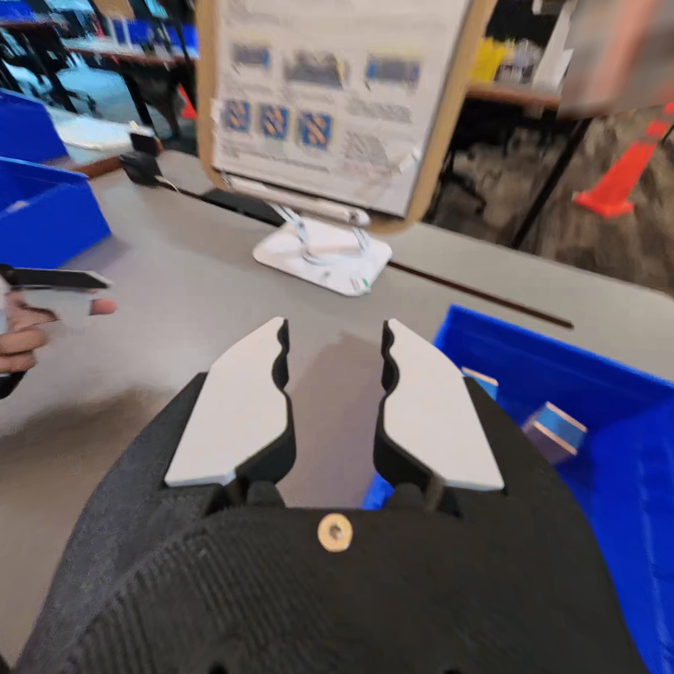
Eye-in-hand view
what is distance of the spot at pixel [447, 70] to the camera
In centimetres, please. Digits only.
27.1
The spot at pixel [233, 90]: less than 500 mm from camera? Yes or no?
yes
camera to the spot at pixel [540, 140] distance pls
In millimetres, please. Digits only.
3166
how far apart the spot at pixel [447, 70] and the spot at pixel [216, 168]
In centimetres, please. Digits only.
31.0
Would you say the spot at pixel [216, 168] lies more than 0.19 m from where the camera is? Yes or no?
yes
